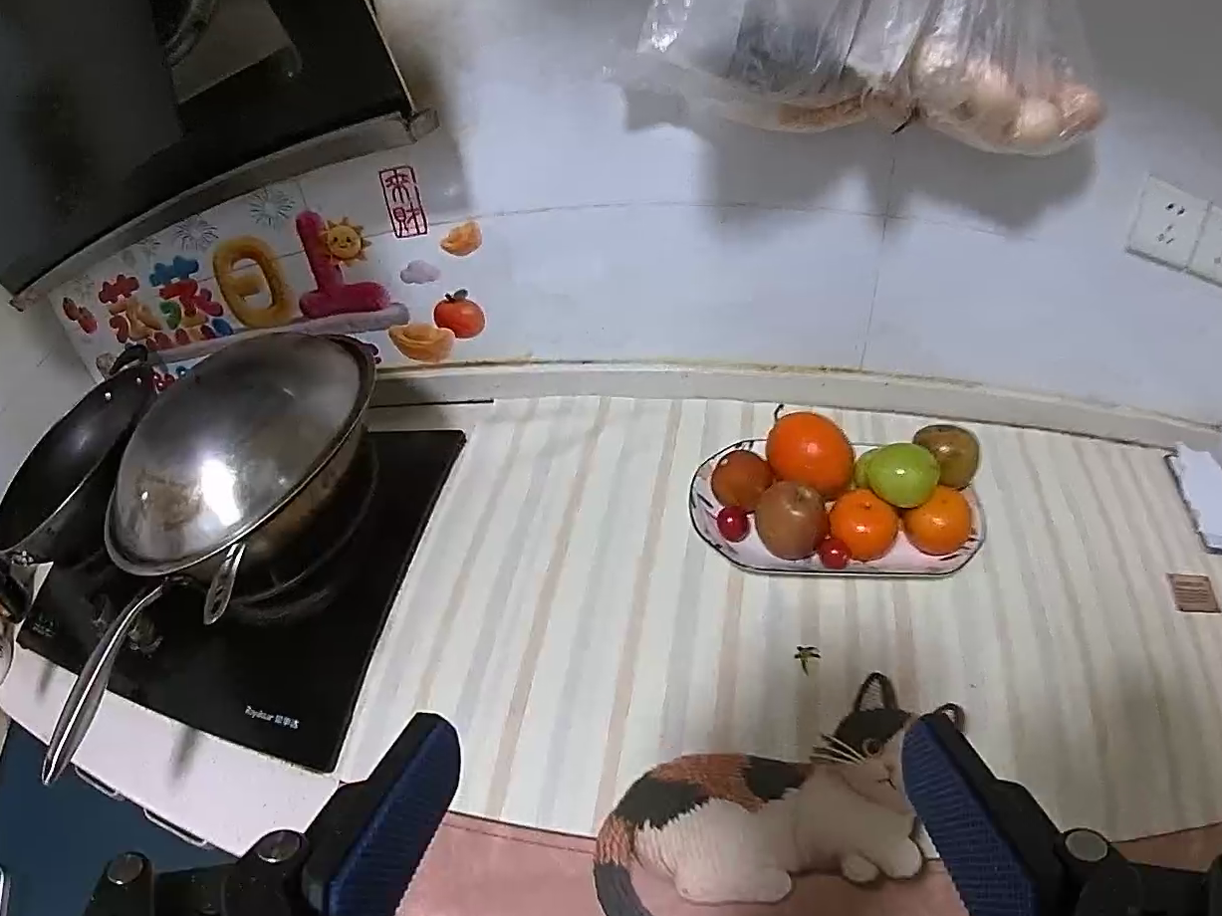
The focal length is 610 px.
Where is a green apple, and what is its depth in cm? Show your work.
Position in the image: (903, 475)
Endpoints: (902, 443), (902, 508)
Apparent size = 508 - 443 = 65 px
Physical size ≈ 5.3 cm
Depth = focal length · physical size / apparent size = 610 · 5.3 / 65 = 49.7 cm
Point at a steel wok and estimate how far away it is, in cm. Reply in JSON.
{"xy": [246, 460], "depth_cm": 41.1}
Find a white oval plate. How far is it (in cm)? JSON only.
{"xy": [958, 560], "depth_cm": 49.8}
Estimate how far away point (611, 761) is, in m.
0.42
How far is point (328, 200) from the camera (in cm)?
48.6
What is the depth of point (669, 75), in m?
0.30
